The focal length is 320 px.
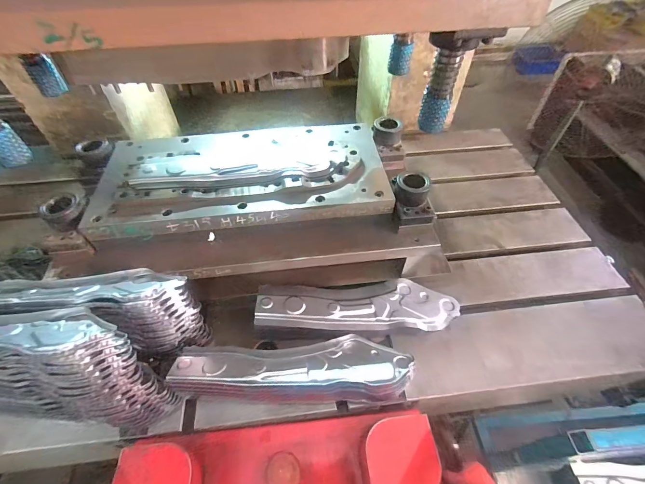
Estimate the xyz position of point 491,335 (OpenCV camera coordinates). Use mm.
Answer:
(368, 204, 701)

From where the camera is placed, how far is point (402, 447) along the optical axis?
0.543 metres

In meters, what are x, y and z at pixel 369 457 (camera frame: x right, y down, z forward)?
(0.079, 0.358, 0.536)

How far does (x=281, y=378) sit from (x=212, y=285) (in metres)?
0.297

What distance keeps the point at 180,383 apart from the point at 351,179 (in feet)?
1.695

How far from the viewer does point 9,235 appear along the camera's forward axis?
103.2 cm

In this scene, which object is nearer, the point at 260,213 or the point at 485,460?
the point at 260,213

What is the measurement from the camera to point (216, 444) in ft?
1.978

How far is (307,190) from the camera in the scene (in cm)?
68.1

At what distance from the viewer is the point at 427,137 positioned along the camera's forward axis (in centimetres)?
114.6

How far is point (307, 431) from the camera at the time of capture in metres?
0.629

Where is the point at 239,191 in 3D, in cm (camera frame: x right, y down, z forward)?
(-17.2, -10.6, 67.3)

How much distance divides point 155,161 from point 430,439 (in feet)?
2.520

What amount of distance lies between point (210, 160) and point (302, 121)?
3.481 ft

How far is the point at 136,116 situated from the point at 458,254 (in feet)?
3.880

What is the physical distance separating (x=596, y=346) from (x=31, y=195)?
1.685 metres

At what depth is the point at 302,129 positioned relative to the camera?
82.5 cm

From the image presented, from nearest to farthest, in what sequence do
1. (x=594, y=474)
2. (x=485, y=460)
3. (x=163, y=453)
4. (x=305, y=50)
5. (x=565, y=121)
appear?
(x=305, y=50)
(x=163, y=453)
(x=594, y=474)
(x=485, y=460)
(x=565, y=121)

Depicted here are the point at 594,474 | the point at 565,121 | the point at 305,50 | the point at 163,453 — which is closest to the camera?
the point at 305,50

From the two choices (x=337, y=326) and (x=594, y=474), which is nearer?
(x=337, y=326)

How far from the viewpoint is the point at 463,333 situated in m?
0.703

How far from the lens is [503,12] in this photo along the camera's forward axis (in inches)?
13.93

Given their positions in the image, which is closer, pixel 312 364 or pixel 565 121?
pixel 312 364
